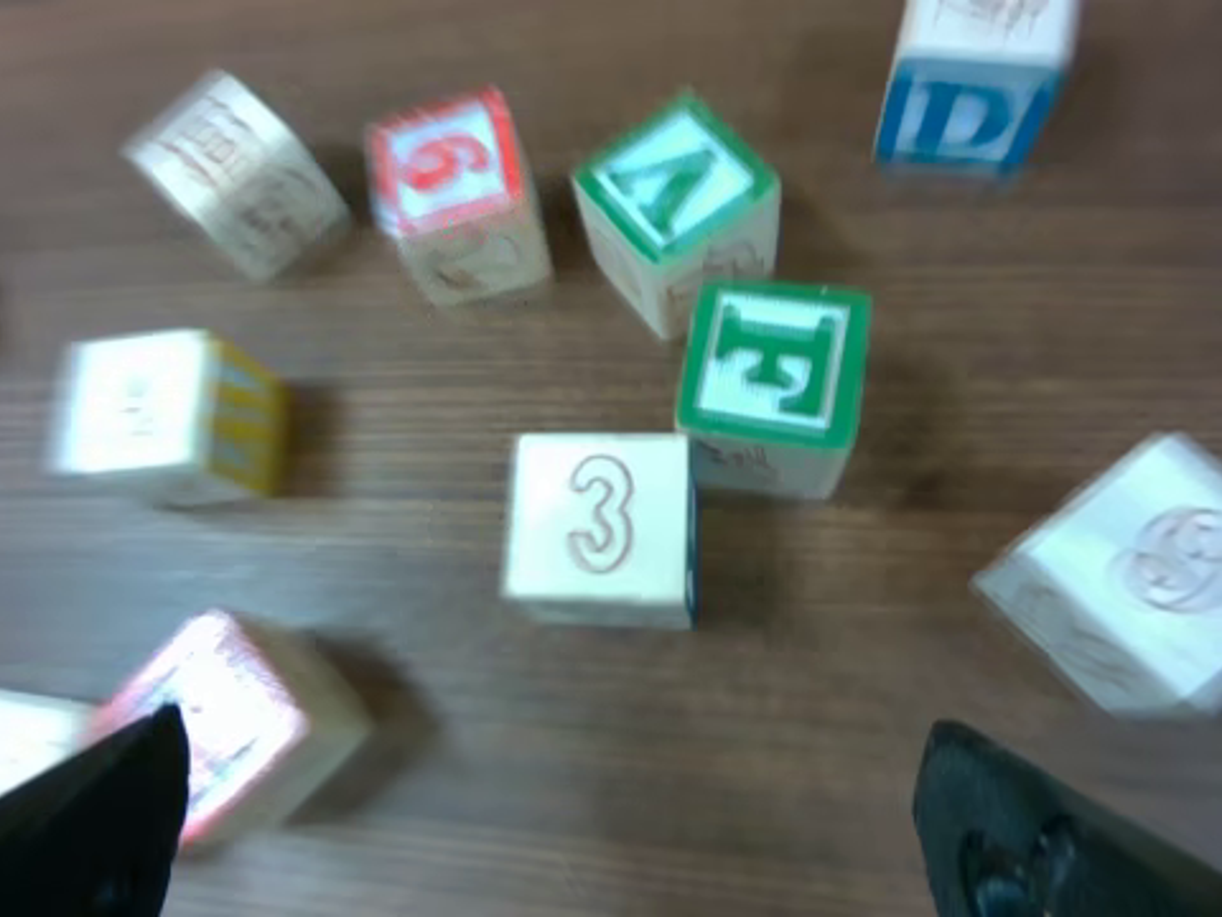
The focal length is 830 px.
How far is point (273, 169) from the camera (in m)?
0.19
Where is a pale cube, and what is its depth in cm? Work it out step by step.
Position in the image: (454, 192)
Edge pixels: (428, 108), (484, 299)
Apparent size = sqrt((484 - 428)^2 + (299 - 108)^2) = 199 px
True size: about 4.3 cm
Distance = focal length * true size / apparent size = 830 * 4.3 / 199 = 17.9 cm
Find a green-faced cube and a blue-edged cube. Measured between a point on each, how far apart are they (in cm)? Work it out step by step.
Green-faced cube: at (772, 383), depth: about 14.5 cm
Blue-edged cube: at (981, 59), depth: about 15.7 cm
Difference across the image: about 7.7 cm
Depth difference = 15.7 - 14.5 = 1.2 cm
Straight-line distance = sqrt(difference across the image^2 + depth difference^2) = sqrt(7.7^2 + 1.2^2) = 7.8 cm
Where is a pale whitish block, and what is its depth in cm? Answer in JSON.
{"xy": [1167, 587], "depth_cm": 12.2}
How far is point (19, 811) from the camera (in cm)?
6.8
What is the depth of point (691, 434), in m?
0.15
